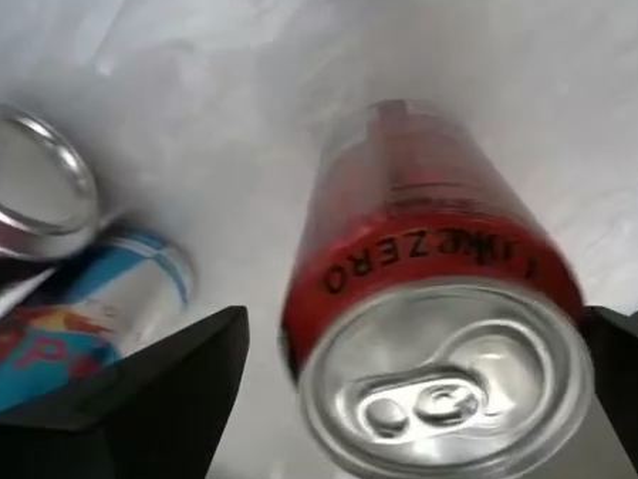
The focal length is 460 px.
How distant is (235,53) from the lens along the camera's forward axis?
0.174 m

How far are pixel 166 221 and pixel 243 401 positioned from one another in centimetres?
11.2

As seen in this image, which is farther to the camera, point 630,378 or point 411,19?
point 411,19

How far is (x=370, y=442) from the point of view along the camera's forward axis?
0.088m

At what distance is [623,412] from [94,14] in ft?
0.656

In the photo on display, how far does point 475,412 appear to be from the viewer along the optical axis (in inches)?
3.31

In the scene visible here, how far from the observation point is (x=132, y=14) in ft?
0.560

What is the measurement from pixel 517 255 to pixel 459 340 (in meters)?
0.018

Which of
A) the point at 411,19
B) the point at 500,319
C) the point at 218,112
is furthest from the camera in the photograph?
the point at 218,112

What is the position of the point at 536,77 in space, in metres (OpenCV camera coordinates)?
(0.083, -0.062, 0.167)

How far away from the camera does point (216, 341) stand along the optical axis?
3.59 inches

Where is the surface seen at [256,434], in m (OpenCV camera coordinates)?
(-0.036, 0.113, 0.271)

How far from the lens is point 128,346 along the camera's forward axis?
0.164m

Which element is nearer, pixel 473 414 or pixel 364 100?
pixel 473 414

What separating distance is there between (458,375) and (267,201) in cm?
13.5

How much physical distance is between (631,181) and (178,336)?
189 mm

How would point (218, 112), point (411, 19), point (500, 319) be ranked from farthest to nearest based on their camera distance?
1. point (218, 112)
2. point (411, 19)
3. point (500, 319)

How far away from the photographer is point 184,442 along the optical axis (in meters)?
0.081

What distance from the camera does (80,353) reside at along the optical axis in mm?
147

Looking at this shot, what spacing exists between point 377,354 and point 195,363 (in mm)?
32

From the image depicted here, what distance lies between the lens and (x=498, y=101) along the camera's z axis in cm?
17.3

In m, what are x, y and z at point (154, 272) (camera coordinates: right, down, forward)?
(-0.065, 0.013, 0.192)

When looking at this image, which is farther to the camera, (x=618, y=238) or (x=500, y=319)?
(x=618, y=238)
